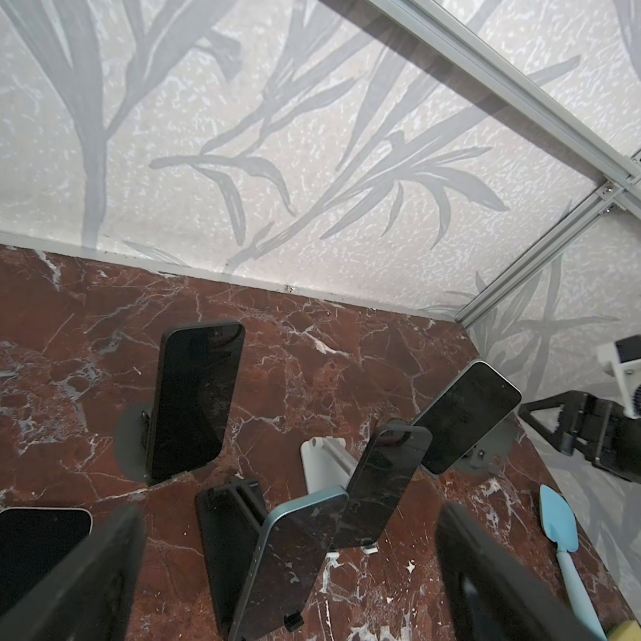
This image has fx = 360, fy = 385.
Which direction in the camera image, left or right, would you advise sending the gripper so it ends up farther from the phone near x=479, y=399? Answer in JSON. -> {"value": "left"}
If the goal is to get the phone nearer the photo's vertical midline, should I tap its left or right side? Answer in JSON. -> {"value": "right"}
